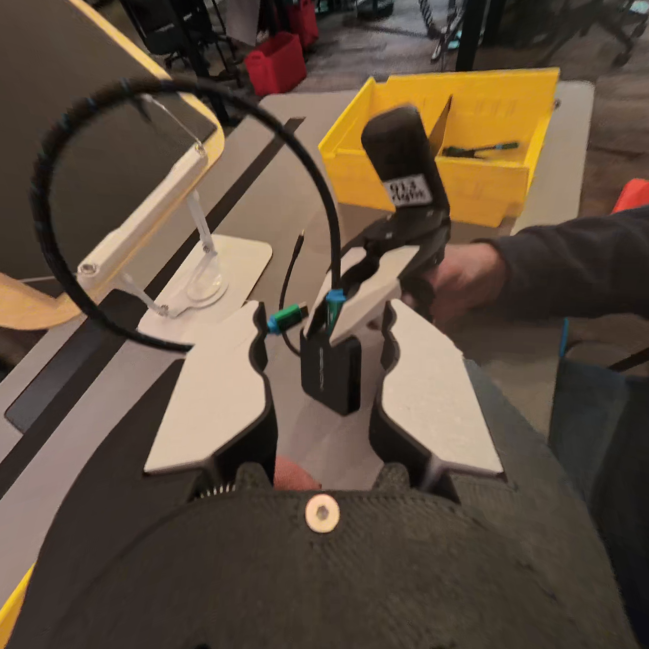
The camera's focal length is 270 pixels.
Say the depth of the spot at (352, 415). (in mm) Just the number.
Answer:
316
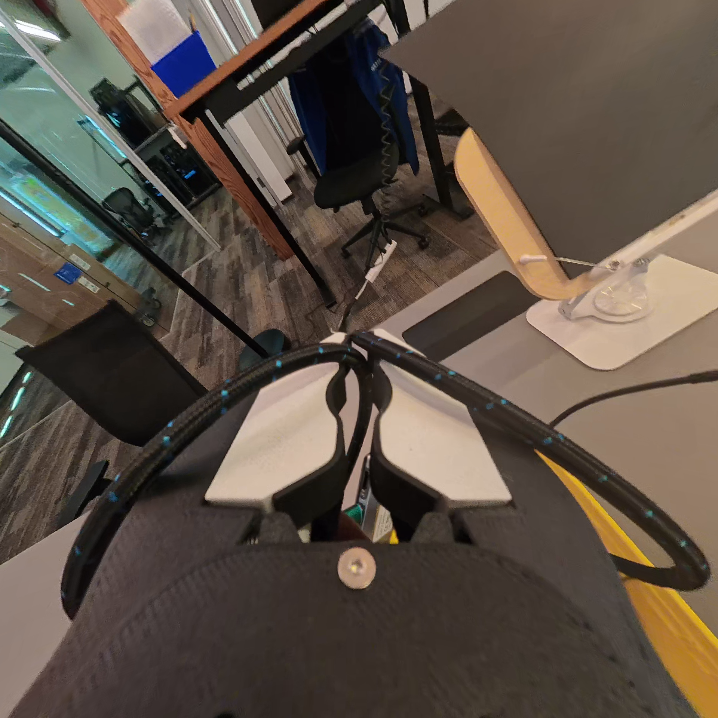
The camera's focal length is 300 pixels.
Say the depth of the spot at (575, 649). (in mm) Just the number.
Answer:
41
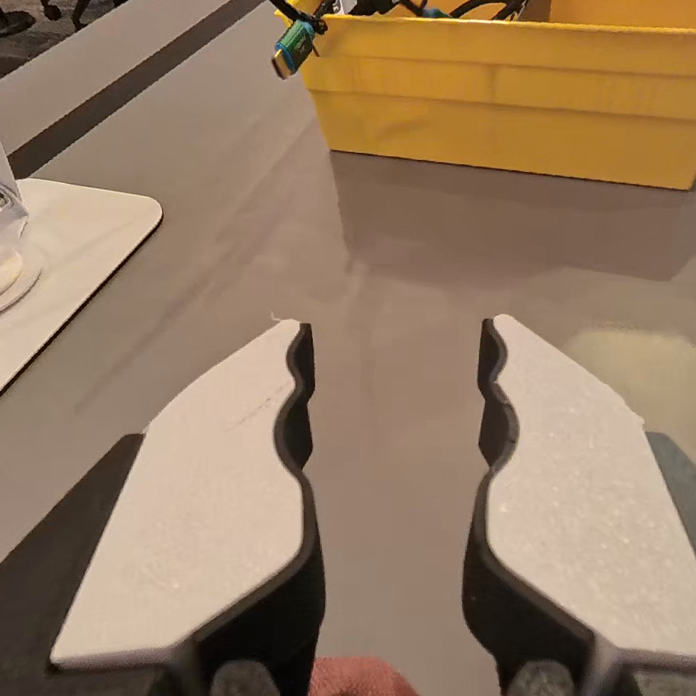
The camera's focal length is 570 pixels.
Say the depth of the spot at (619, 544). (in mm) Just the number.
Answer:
69
